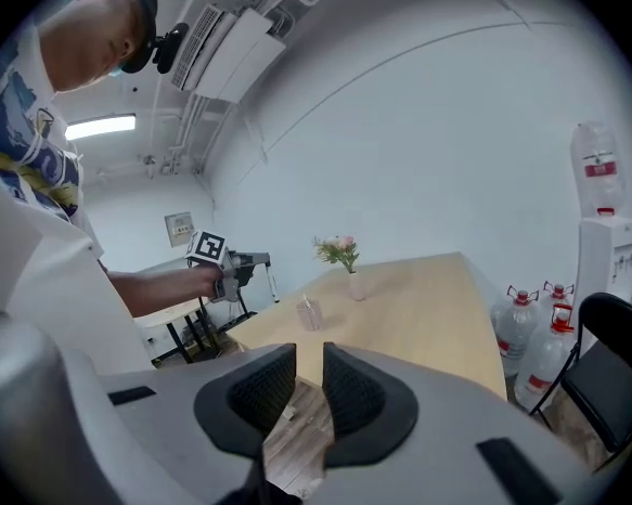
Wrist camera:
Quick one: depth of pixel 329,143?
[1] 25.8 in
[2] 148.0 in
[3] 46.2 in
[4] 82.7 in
3
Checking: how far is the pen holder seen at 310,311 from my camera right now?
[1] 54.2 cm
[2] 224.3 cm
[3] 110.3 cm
1
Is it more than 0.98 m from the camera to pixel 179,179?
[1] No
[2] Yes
2
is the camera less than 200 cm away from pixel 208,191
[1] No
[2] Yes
1
